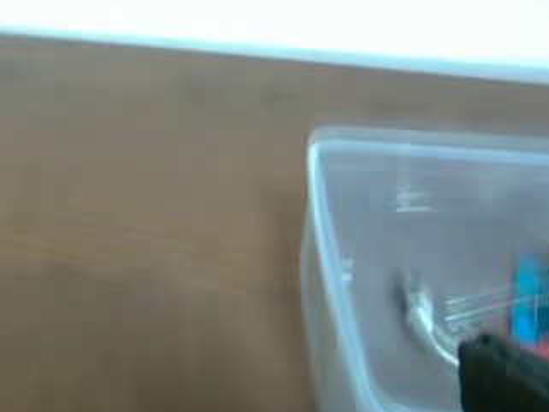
In a straight line, how far is the container located at (433, 200) from the fingertips?
A) 41.6 inches
B) 22.3 inches
C) 11.9 inches
D) 6.4 inches
C)

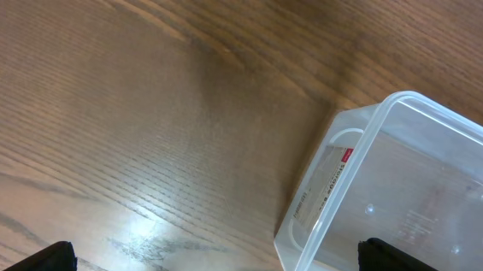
In a straight line, how far is the container located at (398, 186) from the fingertips?
A) 6.9 inches
B) 11.3 inches
C) 18.6 inches
B)

